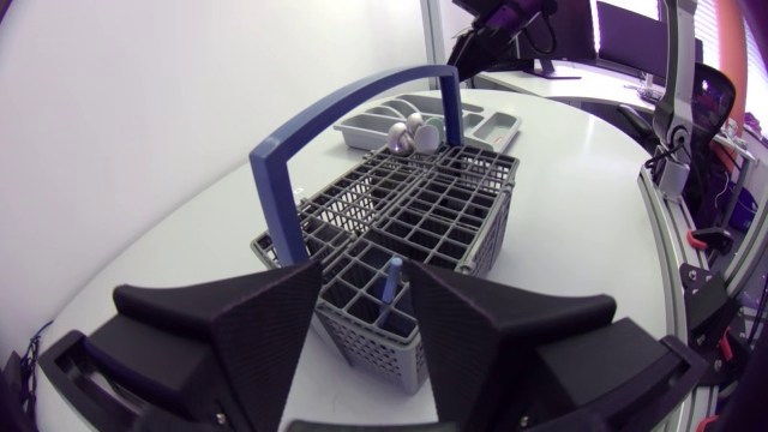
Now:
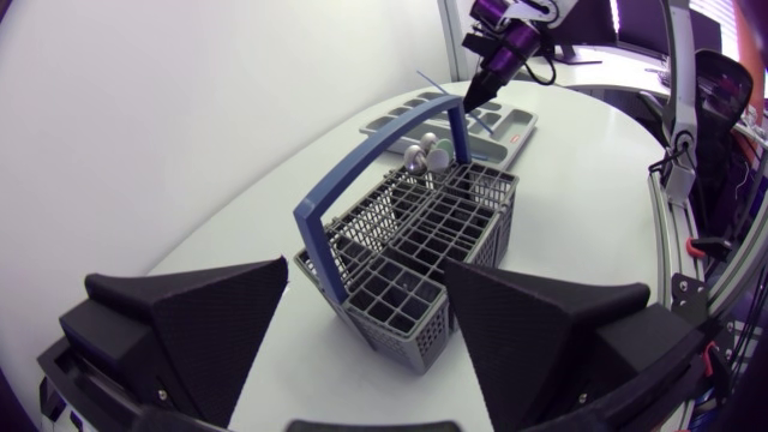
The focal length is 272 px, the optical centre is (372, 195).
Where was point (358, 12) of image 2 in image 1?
[340, 12]
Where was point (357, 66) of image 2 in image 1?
[334, 66]
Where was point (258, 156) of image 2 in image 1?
[224, 150]
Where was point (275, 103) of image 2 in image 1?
[247, 95]
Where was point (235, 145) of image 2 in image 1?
[201, 136]
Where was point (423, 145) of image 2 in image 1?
[409, 126]
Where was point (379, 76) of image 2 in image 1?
[356, 79]
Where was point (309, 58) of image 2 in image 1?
[286, 52]
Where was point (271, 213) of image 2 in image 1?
[233, 208]
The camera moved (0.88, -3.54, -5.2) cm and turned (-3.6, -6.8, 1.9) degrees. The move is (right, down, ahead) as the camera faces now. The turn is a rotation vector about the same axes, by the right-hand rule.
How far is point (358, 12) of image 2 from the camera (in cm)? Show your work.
In image 1: (340, 12)
Lens distortion: too large to triangulate
Estimated depth ≈ 81.2 cm
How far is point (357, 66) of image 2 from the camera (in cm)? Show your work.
In image 1: (334, 66)
Lens distortion: too large to triangulate
Estimated depth ≈ 88.0 cm
